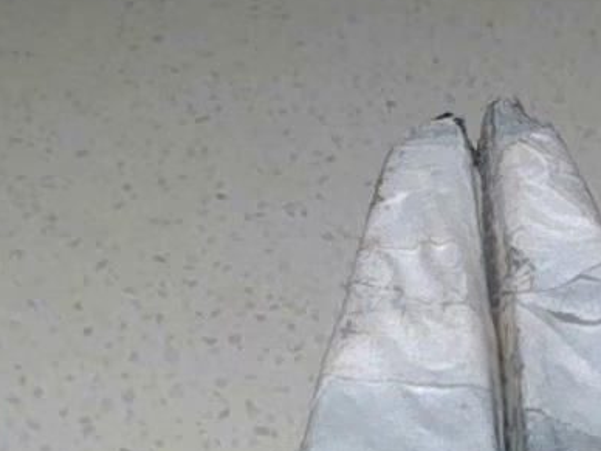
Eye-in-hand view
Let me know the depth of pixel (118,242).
12.5 inches
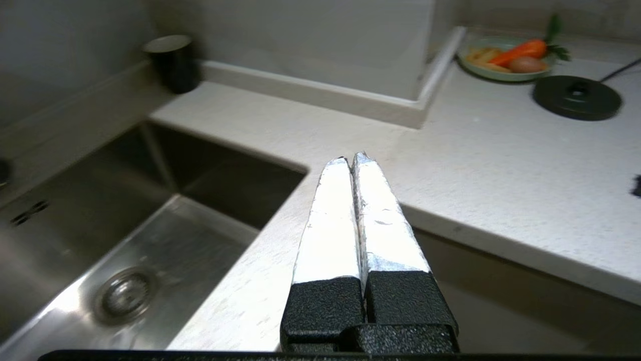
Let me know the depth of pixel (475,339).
21.5 inches
